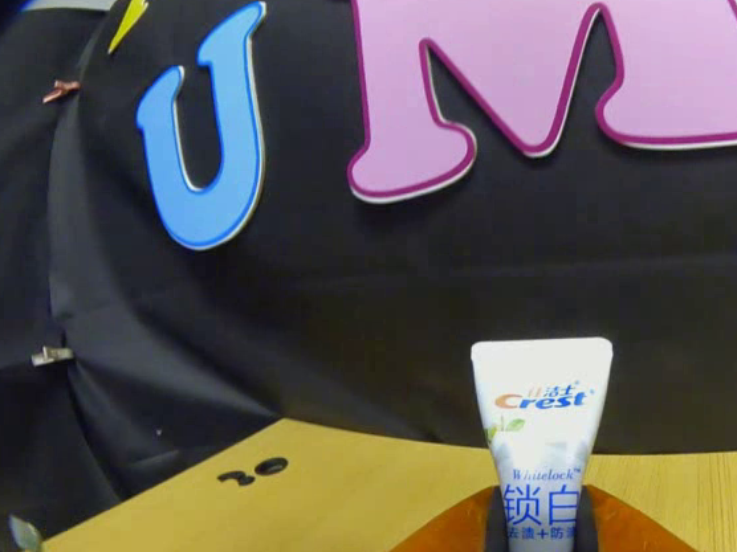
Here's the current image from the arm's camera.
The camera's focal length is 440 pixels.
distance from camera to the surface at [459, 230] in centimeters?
34.0 centimeters
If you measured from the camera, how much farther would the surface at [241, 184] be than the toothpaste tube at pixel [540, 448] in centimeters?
35.8 centimeters
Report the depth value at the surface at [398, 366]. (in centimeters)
45.2 centimeters
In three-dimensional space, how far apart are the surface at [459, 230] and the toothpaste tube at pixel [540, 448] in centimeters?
25.3 centimeters
